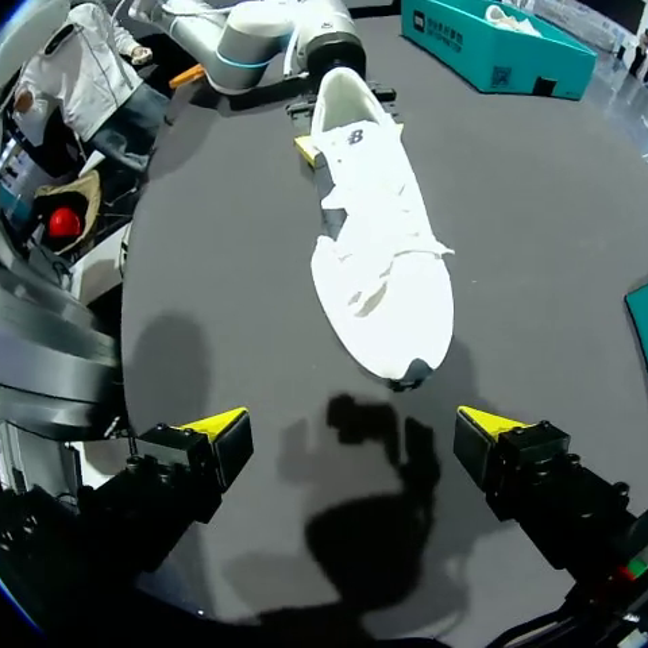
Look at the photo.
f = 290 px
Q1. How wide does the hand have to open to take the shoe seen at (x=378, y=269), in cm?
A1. 9.4cm

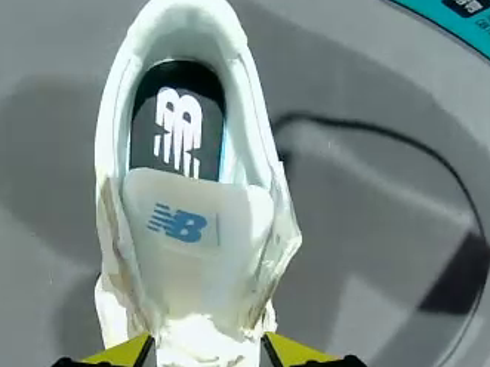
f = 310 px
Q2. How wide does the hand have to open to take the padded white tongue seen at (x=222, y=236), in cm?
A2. 5.3cm

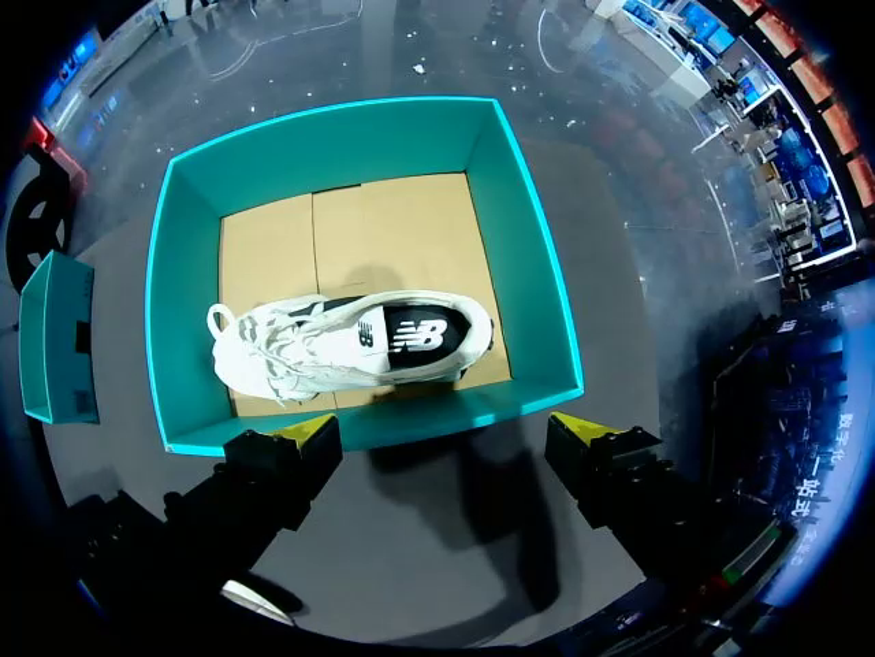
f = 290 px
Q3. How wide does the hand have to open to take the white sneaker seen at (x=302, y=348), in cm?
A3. 7.4cm

